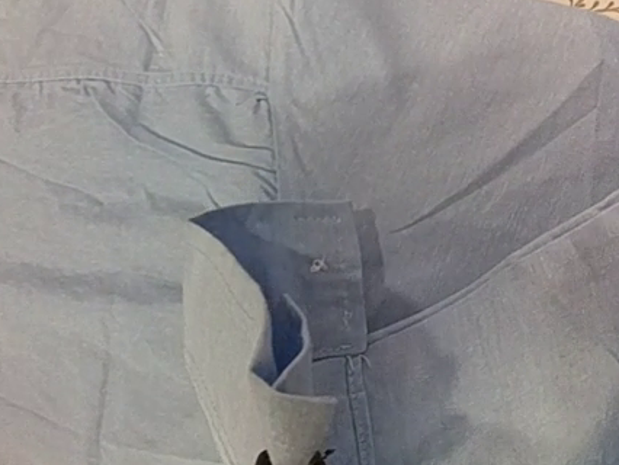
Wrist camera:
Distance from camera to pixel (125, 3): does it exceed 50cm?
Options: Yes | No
No
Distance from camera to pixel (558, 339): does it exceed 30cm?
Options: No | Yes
No
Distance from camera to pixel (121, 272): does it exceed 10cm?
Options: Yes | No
Yes
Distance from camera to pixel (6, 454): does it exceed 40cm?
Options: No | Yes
No
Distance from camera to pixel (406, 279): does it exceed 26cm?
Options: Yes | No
No
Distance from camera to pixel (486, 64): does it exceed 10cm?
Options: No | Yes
Yes
